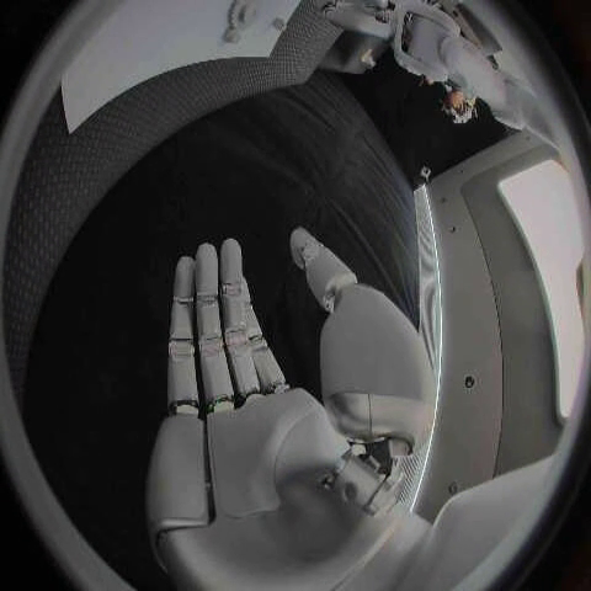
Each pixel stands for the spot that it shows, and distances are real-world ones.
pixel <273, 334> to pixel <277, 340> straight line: 2 cm
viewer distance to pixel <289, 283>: 66 cm
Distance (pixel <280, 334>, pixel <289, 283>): 17 cm
